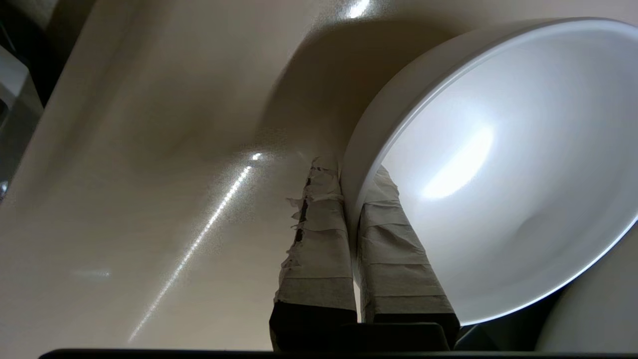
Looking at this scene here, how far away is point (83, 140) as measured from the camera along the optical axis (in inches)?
5.24

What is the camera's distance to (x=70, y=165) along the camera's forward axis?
0.444 feet

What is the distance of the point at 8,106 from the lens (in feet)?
2.19

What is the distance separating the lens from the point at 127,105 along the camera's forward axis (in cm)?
13.0

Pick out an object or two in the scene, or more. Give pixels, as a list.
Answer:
- dish (498, 175)
